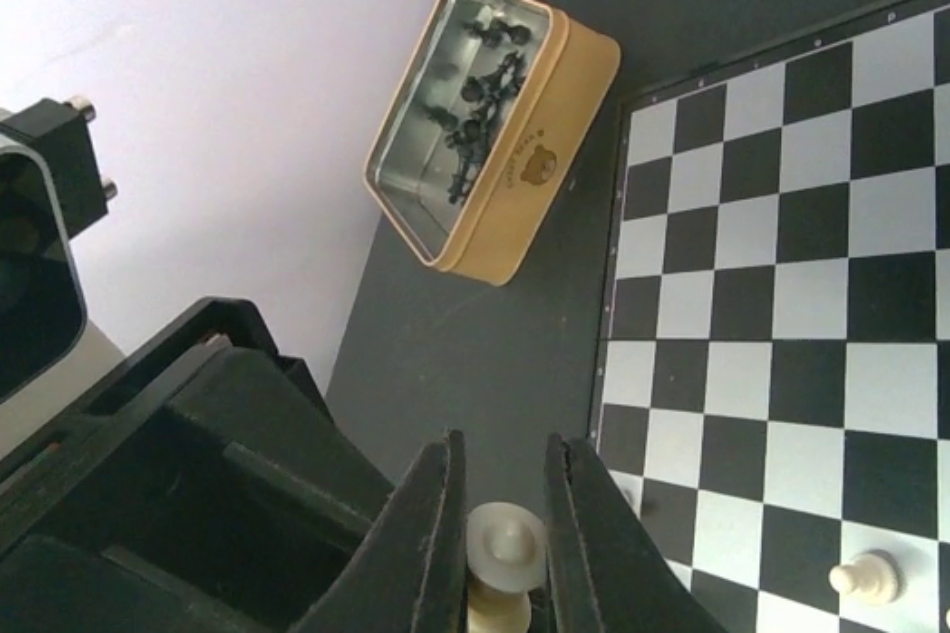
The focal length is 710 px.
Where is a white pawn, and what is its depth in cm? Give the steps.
Position in the image: (867, 581)
Opposite edges: (844, 594), (895, 568)
Size in the image = sqrt((895 - 844)^2 + (594 - 568)^2) = 57 px
Physical size: about 1.9 cm
Depth = focal length * physical size / size in the image = 710 * 1.9 / 57 = 23.7 cm
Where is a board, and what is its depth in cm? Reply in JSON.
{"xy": [836, 369], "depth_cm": 26.5}
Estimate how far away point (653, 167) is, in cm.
37.4
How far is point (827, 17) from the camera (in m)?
0.327
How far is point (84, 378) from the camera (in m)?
0.142
